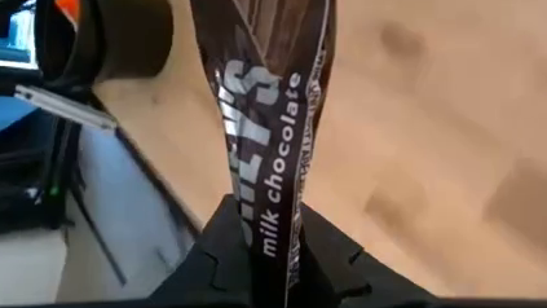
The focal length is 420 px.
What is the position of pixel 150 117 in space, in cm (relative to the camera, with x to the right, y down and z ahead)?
(-15.5, -4.6, 51.6)

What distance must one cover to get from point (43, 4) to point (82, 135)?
24.1 cm

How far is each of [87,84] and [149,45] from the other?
8.2cm

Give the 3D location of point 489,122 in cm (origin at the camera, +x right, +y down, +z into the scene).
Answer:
(12.4, -1.8, 25.3)

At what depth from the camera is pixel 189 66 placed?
1.504 feet

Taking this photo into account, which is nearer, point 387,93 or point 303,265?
point 303,265

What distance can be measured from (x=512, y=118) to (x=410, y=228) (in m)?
0.091

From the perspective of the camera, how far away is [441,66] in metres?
0.272

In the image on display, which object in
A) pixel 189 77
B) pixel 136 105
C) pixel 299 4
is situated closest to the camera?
pixel 299 4

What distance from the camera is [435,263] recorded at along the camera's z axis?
0.275m

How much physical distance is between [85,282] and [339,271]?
9.928 feet

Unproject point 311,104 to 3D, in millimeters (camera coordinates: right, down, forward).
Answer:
(6, -8, 66)

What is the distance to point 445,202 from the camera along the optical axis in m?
0.270

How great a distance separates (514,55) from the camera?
0.244 meters

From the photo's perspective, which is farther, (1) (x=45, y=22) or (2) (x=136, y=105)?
(2) (x=136, y=105)

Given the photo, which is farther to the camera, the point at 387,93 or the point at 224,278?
the point at 387,93

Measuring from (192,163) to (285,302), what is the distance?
386mm

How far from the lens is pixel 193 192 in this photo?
453mm

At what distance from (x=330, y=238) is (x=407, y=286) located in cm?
1.9

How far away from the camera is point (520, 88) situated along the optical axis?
242 mm

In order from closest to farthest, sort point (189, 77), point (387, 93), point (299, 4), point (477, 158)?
point (299, 4)
point (477, 158)
point (387, 93)
point (189, 77)

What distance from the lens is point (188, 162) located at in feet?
1.511

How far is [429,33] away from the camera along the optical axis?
0.276 metres
